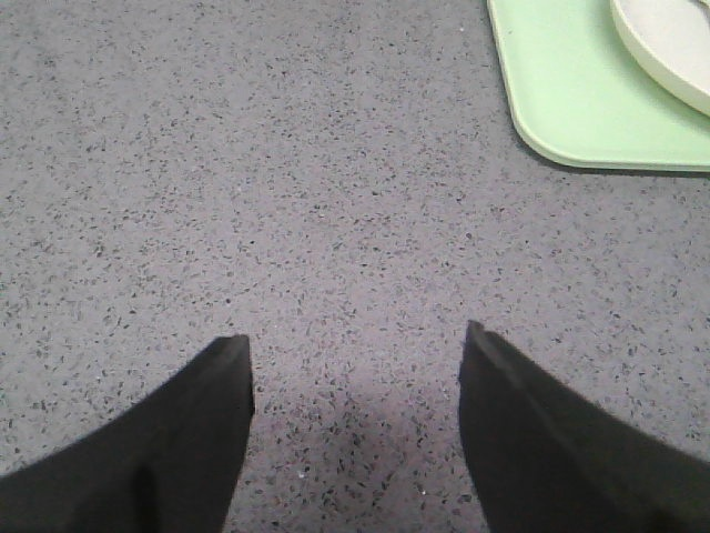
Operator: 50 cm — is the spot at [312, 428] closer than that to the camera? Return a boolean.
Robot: True
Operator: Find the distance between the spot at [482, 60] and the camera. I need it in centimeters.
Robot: 34.5 cm.
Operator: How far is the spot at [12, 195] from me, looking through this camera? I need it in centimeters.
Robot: Maybe 26.5 cm.
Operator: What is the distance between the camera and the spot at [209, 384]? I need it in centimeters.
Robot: I'd estimate 9.3 cm.
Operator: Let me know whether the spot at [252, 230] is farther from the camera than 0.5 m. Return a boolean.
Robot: False
